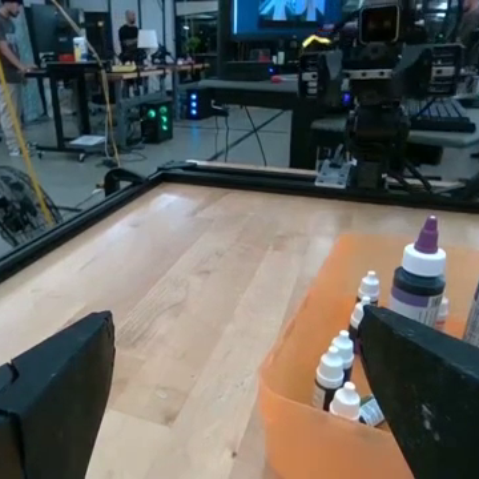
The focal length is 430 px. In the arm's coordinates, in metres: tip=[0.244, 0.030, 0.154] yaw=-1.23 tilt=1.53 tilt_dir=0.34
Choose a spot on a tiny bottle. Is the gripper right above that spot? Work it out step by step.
Tiny bottle: pixel (345, 401)
Spot straight below the gripper: below the image
Gap right in the image ≈ 0.081 m
Gap up in the image ≈ 0.106 m
Image right, in the arm's axes = (cos(yaw), sin(yaw)) = (cos(-1.23), sin(-1.23)) = (0.334, -0.942)
Image up, in the arm's axes = (-sin(yaw), cos(yaw)) = (0.942, 0.334)
Move = gap right * image right + gap up * image up = 0.081 * (0.334, -0.942) + 0.106 * (0.942, 0.334) = (0.127, -0.041) m
New position = tip + move = (0.244, 0.030) + (0.127, -0.041) = (0.371, -0.011) m
Distance to move = sqrt(0.127^2 + (-0.041)^2) = 0.133 m
Lined up (within 0.02 m)? 0.133 >= 0.02, so no
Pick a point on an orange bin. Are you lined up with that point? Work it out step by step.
Orange bin: pixel (321, 446)
Spot straight below the gripper: below the image
Gap right in the image ≈ 0.058 m
Gap up in the image ≈ 0.075 m
Image right, in the arm's axes = (cos(yaw), sin(yaw)) = (cos(-1.23), sin(-1.23)) = (0.334, -0.942)
Image up, in the arm's axes = (-sin(yaw), cos(yaw)) = (0.942, 0.334)
Move = gap right * image right + gap up * image up = 0.058 * (0.334, -0.942) + 0.075 * (0.942, 0.334) = (0.090, -0.030) m
New position = tip + move = (0.244, 0.030) + (0.090, -0.030) = (0.334, 0.000) m
Distance to move = sqrt(0.090^2 + (-0.030)^2) = 0.095 m
Lined up (within 0.02 m)? 0.095 >= 0.02, so no
